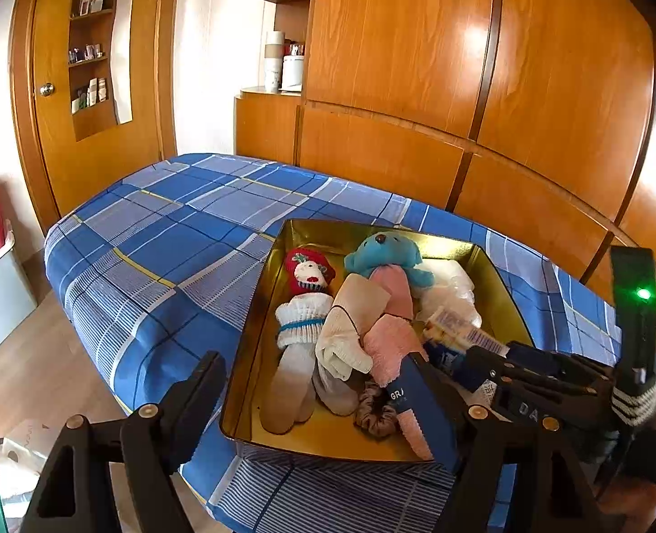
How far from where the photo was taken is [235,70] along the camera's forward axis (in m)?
1.097

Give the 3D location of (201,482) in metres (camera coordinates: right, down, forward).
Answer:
(-0.097, 0.169, 0.152)

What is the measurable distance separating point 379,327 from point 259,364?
111 millimetres

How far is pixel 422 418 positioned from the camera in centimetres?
8.1

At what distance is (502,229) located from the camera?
0.506 m

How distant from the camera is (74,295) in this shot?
0.842ft

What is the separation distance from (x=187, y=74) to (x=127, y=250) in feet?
5.002

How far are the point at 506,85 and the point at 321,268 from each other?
1.596 feet

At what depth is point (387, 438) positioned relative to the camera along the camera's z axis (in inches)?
7.62

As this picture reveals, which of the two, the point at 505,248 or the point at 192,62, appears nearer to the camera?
the point at 505,248

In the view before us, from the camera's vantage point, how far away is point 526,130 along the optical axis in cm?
38.0

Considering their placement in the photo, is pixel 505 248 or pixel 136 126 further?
pixel 136 126

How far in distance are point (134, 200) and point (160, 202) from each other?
7.4 centimetres

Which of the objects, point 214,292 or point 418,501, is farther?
point 214,292

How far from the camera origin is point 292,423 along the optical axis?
0.614ft

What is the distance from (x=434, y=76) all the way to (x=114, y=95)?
2.514 meters

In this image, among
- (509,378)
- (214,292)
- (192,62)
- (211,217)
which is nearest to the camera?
(509,378)

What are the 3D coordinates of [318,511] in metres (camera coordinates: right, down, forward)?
(-0.004, 0.172, 0.140)

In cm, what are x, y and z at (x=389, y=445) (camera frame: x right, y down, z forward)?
(5.2, 14.4, 18.9)

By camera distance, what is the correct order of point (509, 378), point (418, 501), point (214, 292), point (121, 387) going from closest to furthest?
point (509, 378)
point (418, 501)
point (121, 387)
point (214, 292)

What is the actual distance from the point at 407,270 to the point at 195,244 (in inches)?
11.25

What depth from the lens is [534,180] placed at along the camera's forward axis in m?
0.421

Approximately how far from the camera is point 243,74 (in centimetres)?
109.5
